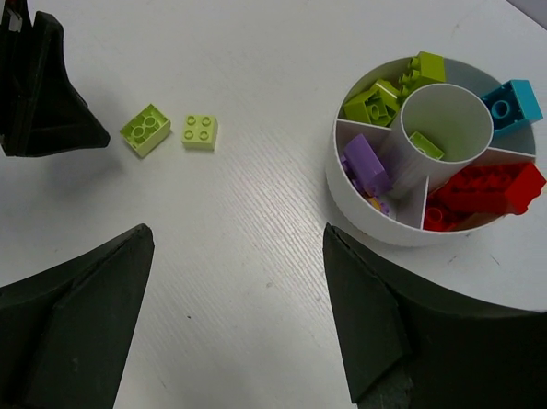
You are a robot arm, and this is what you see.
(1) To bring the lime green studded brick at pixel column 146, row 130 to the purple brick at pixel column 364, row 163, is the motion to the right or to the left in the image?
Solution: Right
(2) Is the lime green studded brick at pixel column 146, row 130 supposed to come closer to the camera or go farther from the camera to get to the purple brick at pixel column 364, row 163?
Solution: Closer
